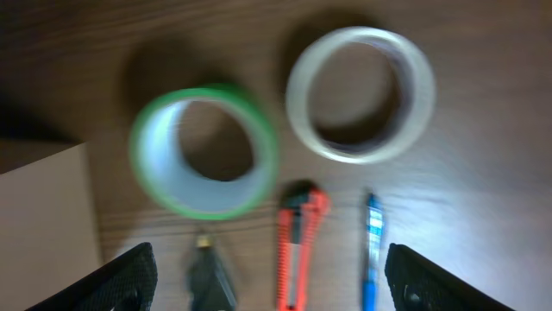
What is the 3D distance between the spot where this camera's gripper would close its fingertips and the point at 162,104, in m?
0.12

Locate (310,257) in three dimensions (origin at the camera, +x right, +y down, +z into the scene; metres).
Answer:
(0.034, 0.096, 0.262)

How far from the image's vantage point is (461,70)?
0.20 metres

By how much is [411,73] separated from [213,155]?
16.0 cm

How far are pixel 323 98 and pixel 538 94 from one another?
0.524 ft

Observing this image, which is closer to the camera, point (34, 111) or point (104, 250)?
point (34, 111)

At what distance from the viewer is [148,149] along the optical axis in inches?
7.25

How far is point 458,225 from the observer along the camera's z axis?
245mm

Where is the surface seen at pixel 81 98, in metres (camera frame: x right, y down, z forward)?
(-0.153, -0.045, 0.222)

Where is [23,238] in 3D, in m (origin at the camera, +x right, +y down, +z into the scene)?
(-0.169, 0.056, 0.187)

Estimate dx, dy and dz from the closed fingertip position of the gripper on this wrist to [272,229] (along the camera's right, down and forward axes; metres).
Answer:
(-0.001, 0.033, 0.159)

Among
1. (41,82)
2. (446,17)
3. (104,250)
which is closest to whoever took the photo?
(446,17)

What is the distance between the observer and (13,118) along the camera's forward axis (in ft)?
0.75

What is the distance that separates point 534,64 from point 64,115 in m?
0.36

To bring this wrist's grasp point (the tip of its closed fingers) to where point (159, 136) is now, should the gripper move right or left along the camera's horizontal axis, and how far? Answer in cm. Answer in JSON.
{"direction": "left", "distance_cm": 8.0}

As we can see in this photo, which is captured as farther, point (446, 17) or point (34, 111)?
point (34, 111)

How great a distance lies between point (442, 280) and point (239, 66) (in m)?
0.18

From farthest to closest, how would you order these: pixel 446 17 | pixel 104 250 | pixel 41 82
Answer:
pixel 104 250 > pixel 41 82 > pixel 446 17

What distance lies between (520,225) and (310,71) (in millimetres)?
228

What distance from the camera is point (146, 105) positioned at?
0.22 metres

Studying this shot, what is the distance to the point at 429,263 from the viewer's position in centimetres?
7.6

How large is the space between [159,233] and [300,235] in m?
0.13

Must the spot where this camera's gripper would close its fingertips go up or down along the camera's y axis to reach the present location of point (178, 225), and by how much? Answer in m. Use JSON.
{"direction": "down", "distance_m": 0.030}

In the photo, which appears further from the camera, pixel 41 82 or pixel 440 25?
pixel 41 82

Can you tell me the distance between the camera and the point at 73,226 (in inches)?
9.29

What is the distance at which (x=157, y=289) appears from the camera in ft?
0.93

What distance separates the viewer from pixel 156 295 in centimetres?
28.5
